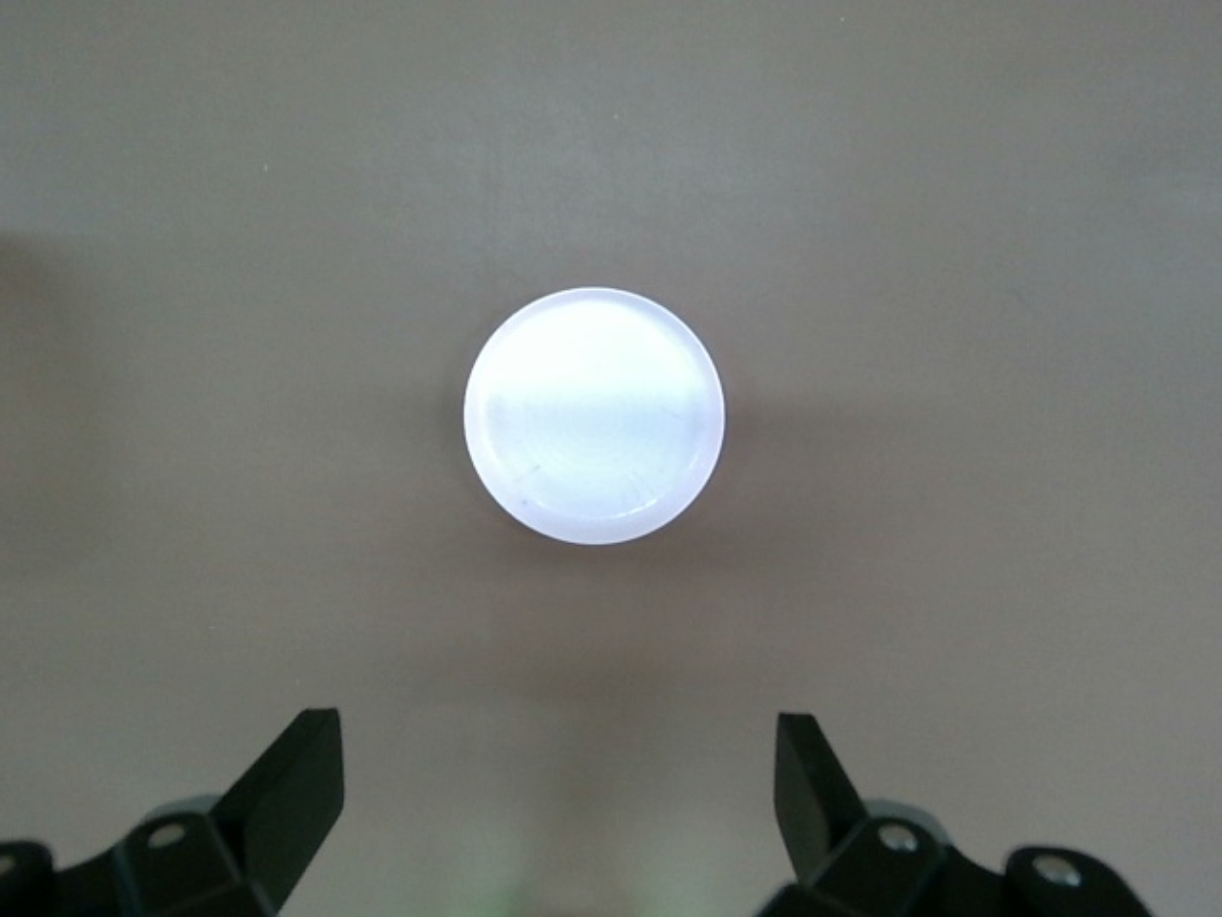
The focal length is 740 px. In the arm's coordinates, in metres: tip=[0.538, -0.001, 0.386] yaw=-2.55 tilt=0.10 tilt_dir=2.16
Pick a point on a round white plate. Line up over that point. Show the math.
Round white plate: pixel (596, 405)
Where the gripper would land: (595, 434)
Error right in the image ~ 0.000 m
Error up in the image ~ 0.020 m
Image right, in the arm's axes = (cos(yaw), sin(yaw)) = (cos(-2.55), sin(-2.55)) = (-0.830, -0.558)
Image up, in the arm's axes = (-sin(yaw), cos(yaw)) = (0.558, -0.830)
Move = error right * image right + error up * image up = 0.000 * (-0.830, -0.558) + 0.020 * (0.558, -0.830) = (0.011, -0.017) m
New position = tip + move = (0.538, -0.001) + (0.011, -0.017) = (0.549, -0.018) m
Distance to move = sqrt(0.011**2 + (-0.017)**2) = 0.02025 m
Lined up already (within 0.02 m)? 0.02025 >= 0.02, so no
